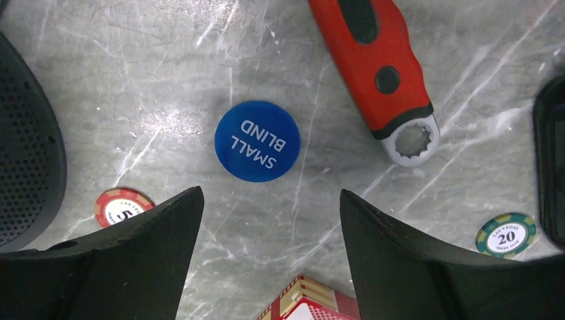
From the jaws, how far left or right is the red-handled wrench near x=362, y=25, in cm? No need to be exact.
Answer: right by 4 cm
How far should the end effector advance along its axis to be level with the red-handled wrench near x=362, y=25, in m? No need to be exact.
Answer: 0.05 m
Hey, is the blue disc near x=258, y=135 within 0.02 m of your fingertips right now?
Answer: no
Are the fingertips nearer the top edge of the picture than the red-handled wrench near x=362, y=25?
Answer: no
